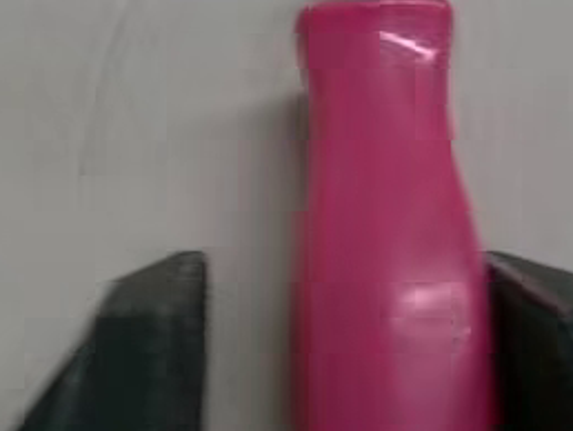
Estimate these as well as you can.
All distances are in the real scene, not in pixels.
| the spot at <205, 16> to the spot at <132, 105> straight line | 1.6 cm |
| range to the spot at <45, 38> | 11.6 cm |
| d(the spot at <132, 49>, the spot at <45, 38>) | 1.2 cm |
| camera proximity the spot at <403, 127> vs the spot at <132, 49> | the spot at <403, 127> |
| depth to the spot at <132, 105> | 11.2 cm |
